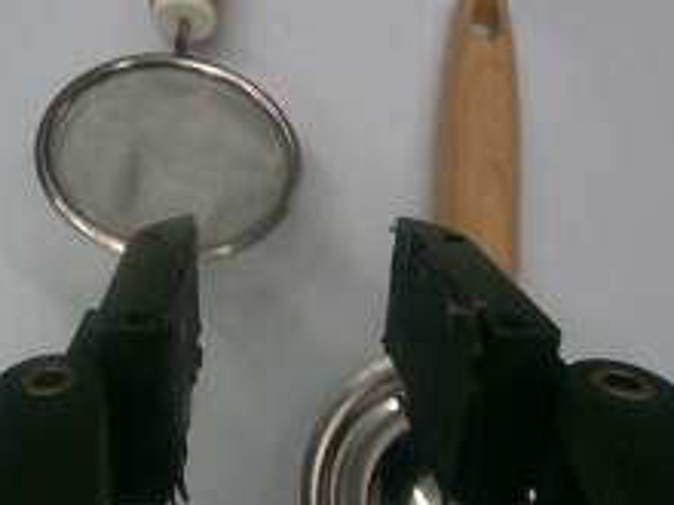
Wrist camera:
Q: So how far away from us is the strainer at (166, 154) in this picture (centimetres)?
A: 19.8 centimetres.
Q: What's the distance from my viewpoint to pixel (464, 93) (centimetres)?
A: 20.7 centimetres.
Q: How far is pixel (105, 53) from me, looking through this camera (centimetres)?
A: 21.5 centimetres.
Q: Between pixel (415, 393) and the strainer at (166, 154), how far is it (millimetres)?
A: 131 millimetres.
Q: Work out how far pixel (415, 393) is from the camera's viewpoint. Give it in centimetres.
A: 9.4 centimetres.
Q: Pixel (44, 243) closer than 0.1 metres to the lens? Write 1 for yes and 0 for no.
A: 0
